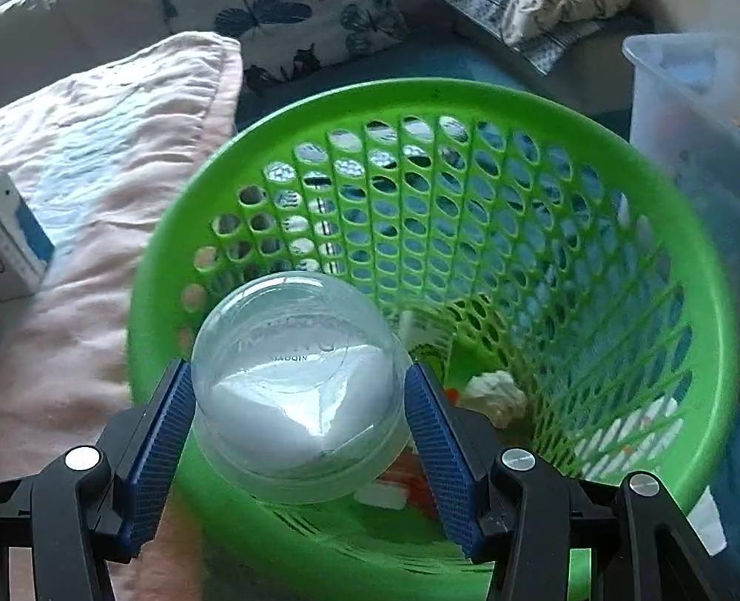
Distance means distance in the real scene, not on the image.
### Tell me the distance between point (670,387) and point (12,440).
about 297 mm

### Could you estimate how far point (12,440) is from the camera?
about 150 mm

### How far is point (670,244) from me, looking through this camera?
about 197 mm

### Tell me the distance between the camera and point (584,266).
about 270 mm

### Range to point (269,425)?
about 107 mm

### Where along the depth axis is point (573,3), counting from the camera?
about 607 mm

### In this picture, how far from the camera is point (15,38)?
about 787 mm

